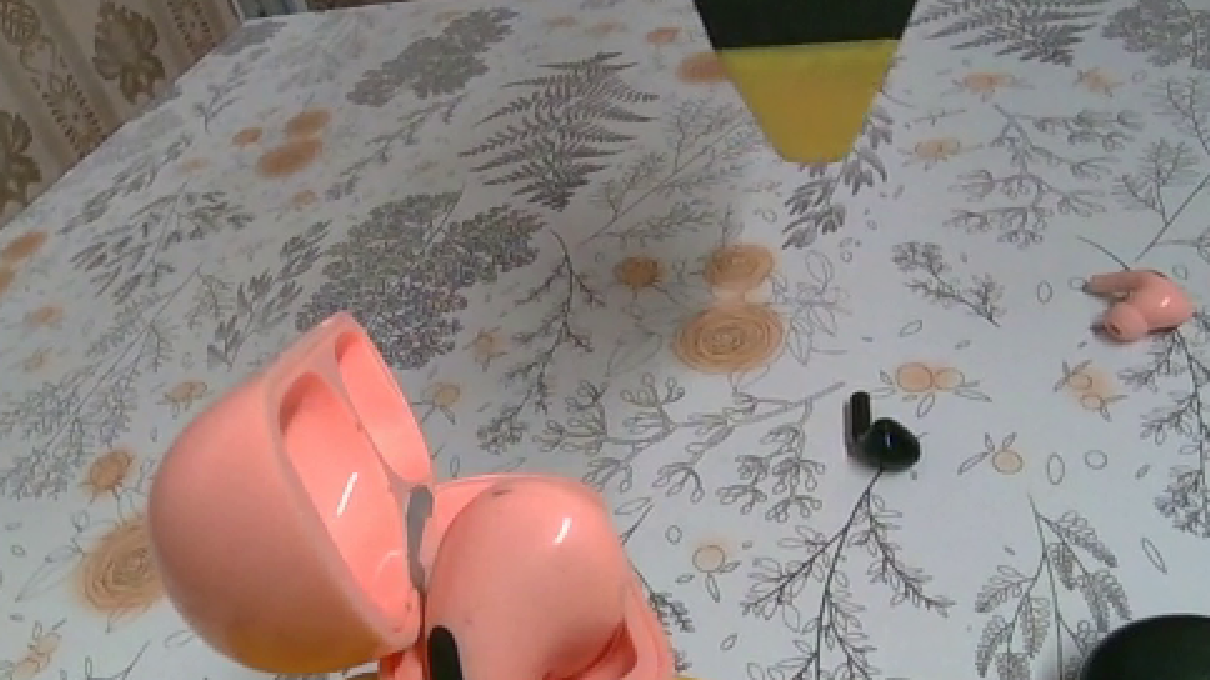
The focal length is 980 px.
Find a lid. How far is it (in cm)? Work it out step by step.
Pixel: (288, 511)
Endpoints: (223, 398), (393, 652)
Span in the image = √((393 - 223)² + (652 - 398)²) = 306 px
Real span ≈ 2.0 cm
Distance = focal length · real span / span in the image = 980 · 2.0 / 306 = 6.4 cm
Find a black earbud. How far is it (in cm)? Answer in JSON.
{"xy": [878, 441], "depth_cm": 28.2}
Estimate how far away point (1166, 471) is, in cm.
26.2
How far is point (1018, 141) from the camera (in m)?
0.39
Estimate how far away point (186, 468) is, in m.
0.06
